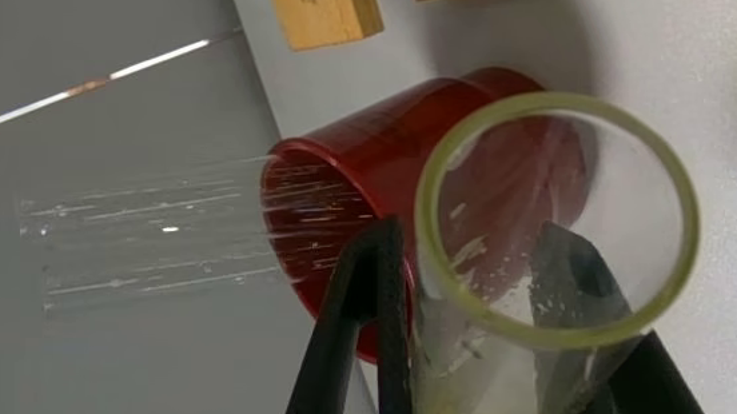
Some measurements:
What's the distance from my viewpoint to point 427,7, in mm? about 333 millimetres
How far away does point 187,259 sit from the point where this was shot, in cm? about 44.6 centimetres
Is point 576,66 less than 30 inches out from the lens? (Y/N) Y
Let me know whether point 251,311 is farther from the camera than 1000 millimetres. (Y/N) N
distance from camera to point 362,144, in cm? about 26.3 centimetres
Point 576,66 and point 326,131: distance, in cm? about 8.7 centimetres
